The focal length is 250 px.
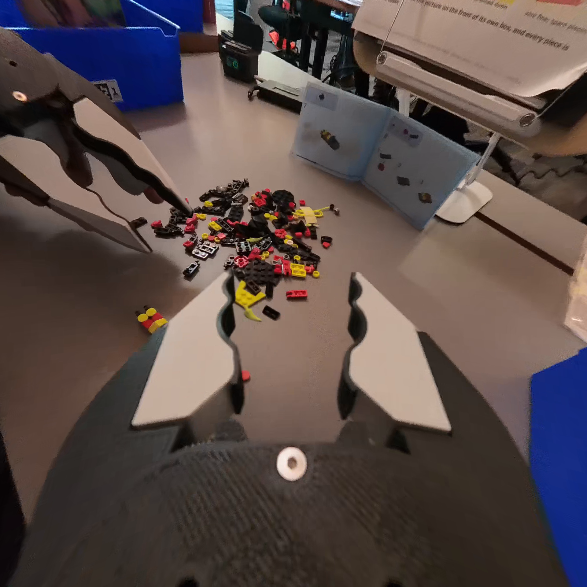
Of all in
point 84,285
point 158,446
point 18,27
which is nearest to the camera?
point 158,446

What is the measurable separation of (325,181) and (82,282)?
34.5 centimetres

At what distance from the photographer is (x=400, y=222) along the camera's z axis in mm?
362

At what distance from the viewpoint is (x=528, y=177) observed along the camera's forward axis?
2.13 metres

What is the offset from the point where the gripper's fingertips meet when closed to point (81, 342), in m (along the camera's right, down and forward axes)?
(-0.177, 0.055, 0.053)

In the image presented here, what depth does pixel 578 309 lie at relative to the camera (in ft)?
1.01

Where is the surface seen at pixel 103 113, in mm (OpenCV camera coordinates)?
(-146, -138, 189)

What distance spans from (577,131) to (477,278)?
16.7 cm

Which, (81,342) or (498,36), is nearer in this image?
(81,342)

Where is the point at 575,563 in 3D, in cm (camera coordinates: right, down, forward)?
(16.1, 15.3, 14.0)

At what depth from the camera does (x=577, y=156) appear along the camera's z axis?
98.18 inches

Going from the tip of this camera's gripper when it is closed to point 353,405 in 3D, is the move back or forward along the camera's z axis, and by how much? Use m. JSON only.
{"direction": "back", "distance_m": 0.079}

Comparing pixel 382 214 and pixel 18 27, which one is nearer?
pixel 382 214

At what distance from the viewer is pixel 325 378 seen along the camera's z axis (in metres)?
0.22

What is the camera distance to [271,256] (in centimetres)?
29.1

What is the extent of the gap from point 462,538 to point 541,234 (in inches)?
20.93

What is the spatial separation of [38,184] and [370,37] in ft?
1.39

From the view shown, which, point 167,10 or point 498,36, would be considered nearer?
point 498,36

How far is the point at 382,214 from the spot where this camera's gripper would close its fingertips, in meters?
0.27

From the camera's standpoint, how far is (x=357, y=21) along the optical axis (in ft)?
1.10

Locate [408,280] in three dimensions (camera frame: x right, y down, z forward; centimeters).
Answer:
(14.0, -1.5, 29.9)

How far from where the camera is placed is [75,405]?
18.1cm

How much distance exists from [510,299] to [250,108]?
568mm

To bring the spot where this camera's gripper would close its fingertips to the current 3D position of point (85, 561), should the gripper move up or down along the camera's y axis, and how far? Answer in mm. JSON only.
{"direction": "down", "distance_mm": 56}

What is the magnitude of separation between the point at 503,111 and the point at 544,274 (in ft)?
0.73

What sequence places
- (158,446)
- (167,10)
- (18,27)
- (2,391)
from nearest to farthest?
(158,446) → (2,391) → (18,27) → (167,10)

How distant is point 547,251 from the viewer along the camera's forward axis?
14.67 inches
